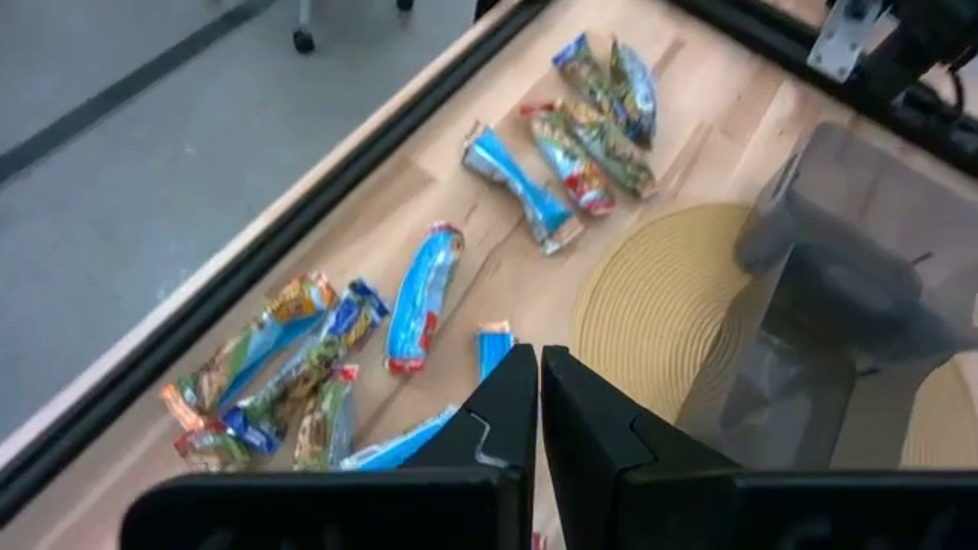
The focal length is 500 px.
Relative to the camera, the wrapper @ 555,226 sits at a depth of 424 millimeters.
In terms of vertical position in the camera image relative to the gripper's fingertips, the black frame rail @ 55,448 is further down.
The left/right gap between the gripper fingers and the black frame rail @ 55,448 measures 284 millimeters to the left.
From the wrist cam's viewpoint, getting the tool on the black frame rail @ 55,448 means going down.
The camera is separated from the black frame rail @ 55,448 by 305 millimeters.
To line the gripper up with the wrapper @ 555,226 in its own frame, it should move 42 millimeters to the right and 47 millimeters down.
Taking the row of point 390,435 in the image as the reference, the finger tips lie above it.
